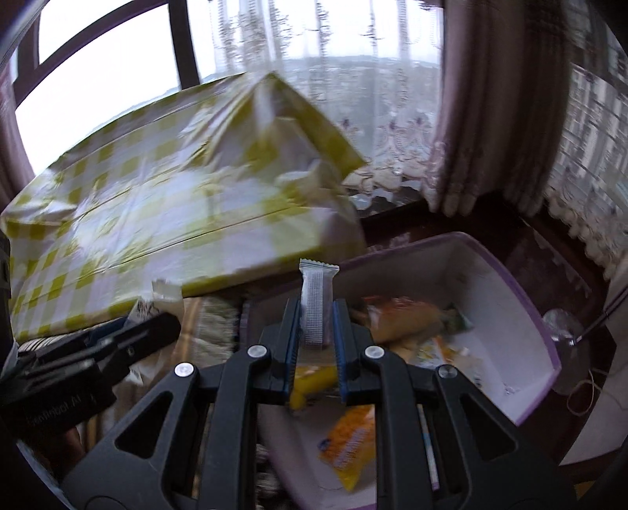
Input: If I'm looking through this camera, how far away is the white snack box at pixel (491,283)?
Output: About 272 mm
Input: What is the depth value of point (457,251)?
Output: About 310 mm
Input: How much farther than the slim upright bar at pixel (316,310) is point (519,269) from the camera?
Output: About 708 mm
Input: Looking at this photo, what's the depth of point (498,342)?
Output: About 264 mm
